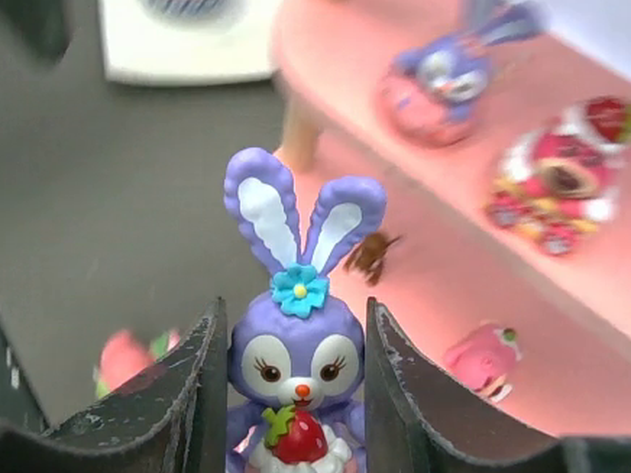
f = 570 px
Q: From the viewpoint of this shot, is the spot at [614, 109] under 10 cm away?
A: nope
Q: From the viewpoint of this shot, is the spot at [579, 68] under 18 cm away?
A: nope
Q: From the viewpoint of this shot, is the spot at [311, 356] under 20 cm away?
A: yep
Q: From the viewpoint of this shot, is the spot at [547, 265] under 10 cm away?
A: nope
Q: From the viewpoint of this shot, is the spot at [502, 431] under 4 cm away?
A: nope
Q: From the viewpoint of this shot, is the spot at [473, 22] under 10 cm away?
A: nope
